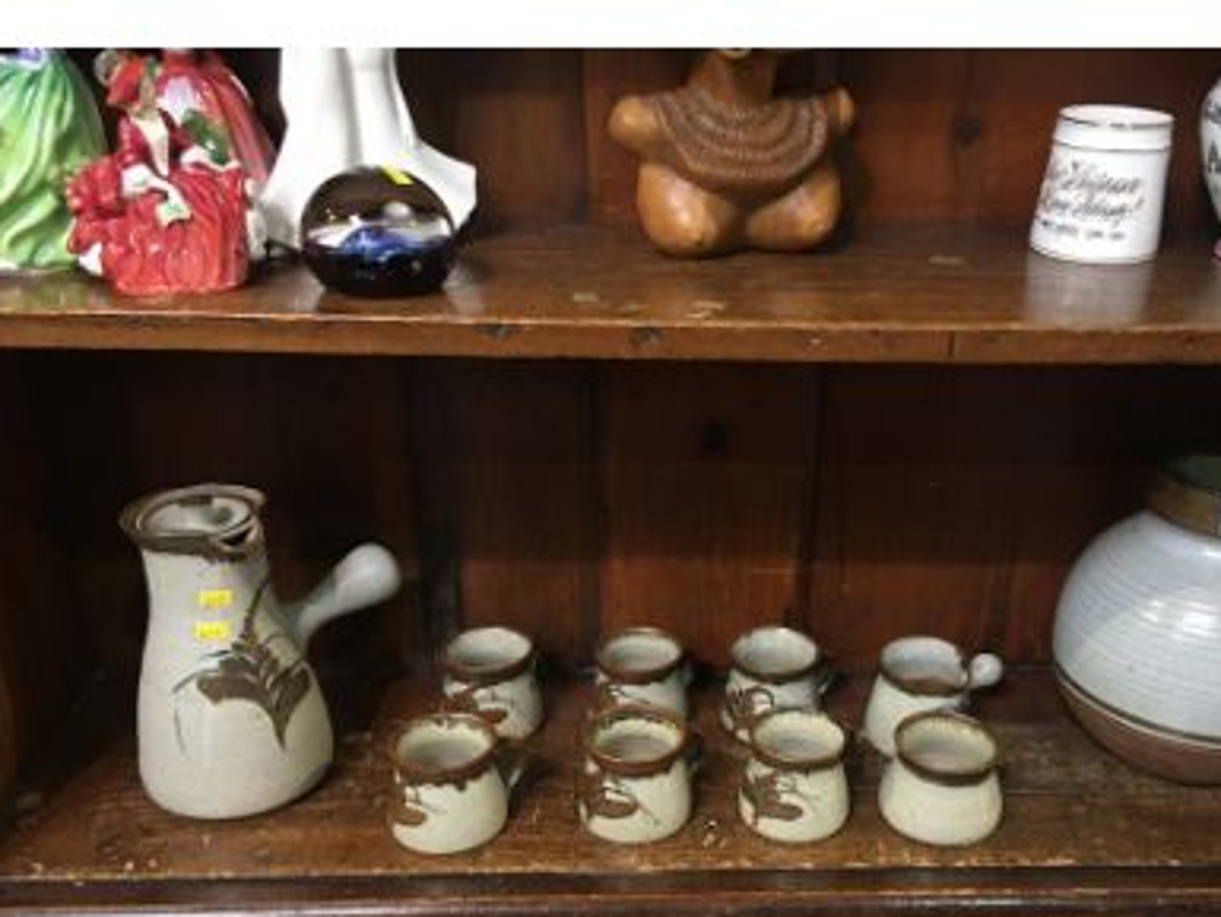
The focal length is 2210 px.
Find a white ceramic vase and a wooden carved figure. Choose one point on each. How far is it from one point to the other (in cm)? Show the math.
White ceramic vase: pixel (1213, 623), depth ≈ 144.3 cm
Wooden carved figure: pixel (734, 160), depth ≈ 134.4 cm
Difference in the image plane ≈ 42.2 cm
Depth difference = 144.3 − 134.4 = 9.9 cm
Straight-line distance = √(difference in the image plane² + depth difference²) = √(42.2² + 9.9²) = 43.3 cm
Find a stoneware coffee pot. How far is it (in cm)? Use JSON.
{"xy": [233, 655], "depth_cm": 141.6}
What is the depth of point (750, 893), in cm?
140.8
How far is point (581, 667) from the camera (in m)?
1.630
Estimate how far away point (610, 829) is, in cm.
144.3
